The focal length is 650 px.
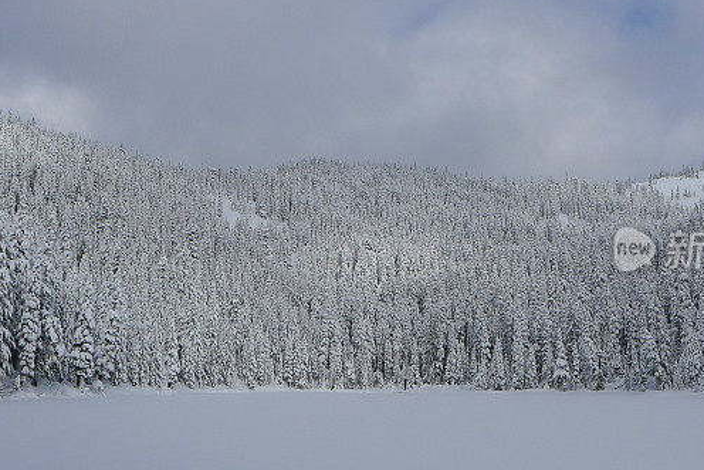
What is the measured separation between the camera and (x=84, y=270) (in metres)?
77.7

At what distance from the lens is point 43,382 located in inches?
2233

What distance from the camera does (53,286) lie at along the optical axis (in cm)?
5736

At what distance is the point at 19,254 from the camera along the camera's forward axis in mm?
51892

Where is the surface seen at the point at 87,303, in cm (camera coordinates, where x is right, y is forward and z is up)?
(-2473, 6121, -639)

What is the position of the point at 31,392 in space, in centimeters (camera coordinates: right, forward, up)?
(-2627, 5368, -1296)

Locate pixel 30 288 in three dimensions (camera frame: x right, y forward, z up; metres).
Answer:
(-25.37, 51.79, -4.28)

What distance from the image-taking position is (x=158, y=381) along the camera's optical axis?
252 feet

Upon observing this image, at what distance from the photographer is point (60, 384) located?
58457mm

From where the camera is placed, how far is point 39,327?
51.5 m

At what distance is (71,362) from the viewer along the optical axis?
59.2m

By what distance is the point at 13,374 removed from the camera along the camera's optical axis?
52891 mm
